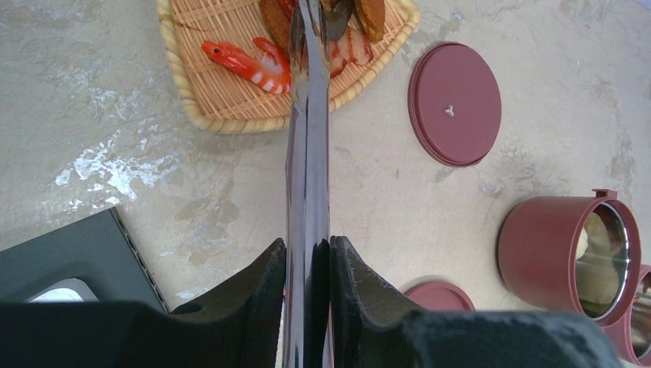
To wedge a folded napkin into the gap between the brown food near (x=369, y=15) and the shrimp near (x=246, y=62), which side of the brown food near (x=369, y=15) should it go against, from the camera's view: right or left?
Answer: left
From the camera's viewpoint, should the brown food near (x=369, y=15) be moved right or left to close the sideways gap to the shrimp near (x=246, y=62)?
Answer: left
